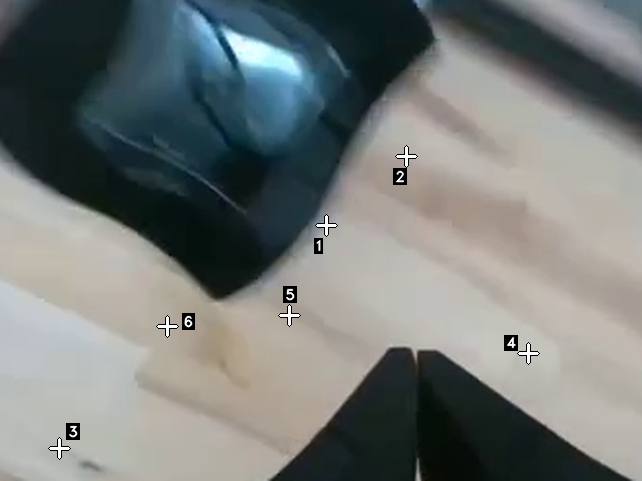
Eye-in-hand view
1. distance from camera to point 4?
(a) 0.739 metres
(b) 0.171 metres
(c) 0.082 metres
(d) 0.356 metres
d
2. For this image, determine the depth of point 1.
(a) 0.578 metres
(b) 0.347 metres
b
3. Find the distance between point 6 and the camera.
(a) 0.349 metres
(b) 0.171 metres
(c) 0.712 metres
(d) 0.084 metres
a
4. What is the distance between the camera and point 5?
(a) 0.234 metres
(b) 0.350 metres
b
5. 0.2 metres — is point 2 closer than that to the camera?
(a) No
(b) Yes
a
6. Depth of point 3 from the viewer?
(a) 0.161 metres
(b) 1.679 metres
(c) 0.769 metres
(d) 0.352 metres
d
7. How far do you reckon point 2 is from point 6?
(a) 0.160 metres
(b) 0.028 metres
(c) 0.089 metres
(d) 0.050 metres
a
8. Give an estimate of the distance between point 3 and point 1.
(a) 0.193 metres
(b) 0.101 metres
a
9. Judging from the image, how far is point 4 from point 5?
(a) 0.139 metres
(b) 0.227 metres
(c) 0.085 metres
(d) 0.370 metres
a
